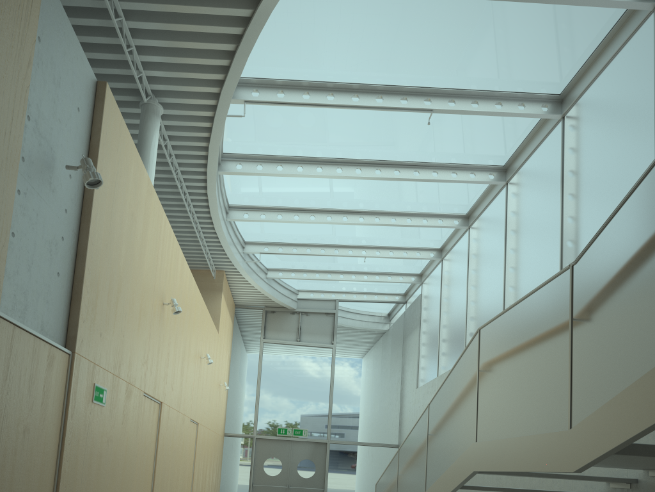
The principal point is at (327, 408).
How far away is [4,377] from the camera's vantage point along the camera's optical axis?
2949mm

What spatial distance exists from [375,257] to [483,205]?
2.89m

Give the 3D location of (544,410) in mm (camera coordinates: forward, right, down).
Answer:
(3499, 1394, 9)

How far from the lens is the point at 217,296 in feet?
38.8

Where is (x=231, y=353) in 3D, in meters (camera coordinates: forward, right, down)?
(14.71, -2.59, -1.49)

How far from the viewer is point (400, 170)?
8390 mm

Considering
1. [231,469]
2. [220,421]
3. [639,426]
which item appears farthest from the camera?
[231,469]

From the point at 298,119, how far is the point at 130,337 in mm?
4071

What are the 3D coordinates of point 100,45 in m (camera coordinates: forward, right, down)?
(5.31, -2.22, -3.55)

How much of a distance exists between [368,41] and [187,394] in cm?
524

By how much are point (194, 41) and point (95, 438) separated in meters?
3.87

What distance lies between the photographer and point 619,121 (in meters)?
5.62

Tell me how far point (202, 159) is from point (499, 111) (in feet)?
12.7

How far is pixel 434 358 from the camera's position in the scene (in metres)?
12.0

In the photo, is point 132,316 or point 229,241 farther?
point 229,241

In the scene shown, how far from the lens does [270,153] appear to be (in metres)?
8.05

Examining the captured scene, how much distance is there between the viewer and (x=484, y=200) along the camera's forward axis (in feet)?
31.0

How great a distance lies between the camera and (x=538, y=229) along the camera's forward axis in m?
7.30

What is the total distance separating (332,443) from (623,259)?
12.1 metres

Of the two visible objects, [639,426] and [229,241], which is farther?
[229,241]

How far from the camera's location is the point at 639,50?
17.6ft

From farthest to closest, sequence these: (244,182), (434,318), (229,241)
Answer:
(434,318) > (229,241) > (244,182)

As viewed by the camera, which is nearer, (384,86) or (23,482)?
(23,482)
